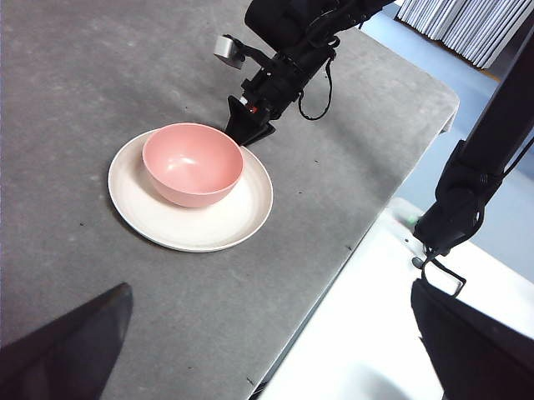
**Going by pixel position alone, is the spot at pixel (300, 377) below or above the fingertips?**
Below

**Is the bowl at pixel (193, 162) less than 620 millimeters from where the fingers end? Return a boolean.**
True

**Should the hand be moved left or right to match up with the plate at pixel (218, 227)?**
left

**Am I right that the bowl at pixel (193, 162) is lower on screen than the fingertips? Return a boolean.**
False

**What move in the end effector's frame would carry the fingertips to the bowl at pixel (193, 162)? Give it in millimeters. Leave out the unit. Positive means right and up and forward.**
-109, -61, 393

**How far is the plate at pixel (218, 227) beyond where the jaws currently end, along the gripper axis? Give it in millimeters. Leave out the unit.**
316

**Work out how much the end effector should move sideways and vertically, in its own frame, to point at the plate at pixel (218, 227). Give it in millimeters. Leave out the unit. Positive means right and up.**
-68, -121

